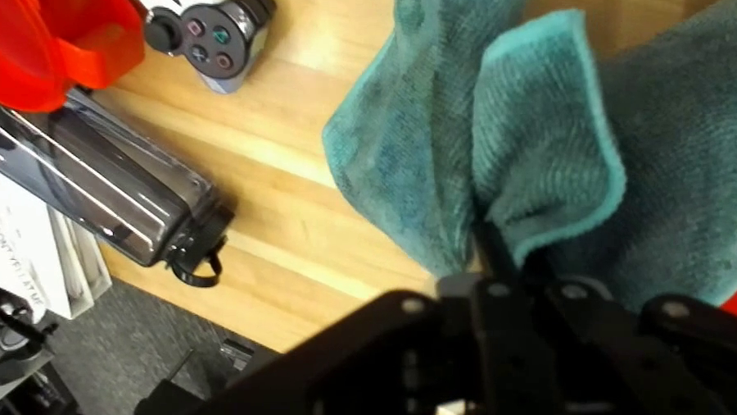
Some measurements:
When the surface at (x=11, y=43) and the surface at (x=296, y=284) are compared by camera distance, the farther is the surface at (x=296, y=284).
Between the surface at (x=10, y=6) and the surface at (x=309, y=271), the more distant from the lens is the surface at (x=309, y=271).
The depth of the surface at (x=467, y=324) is 120 mm.
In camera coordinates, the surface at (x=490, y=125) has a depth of 149 mm.
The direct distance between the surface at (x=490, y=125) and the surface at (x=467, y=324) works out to 54 mm.
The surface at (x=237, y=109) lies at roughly 467 mm from the camera.
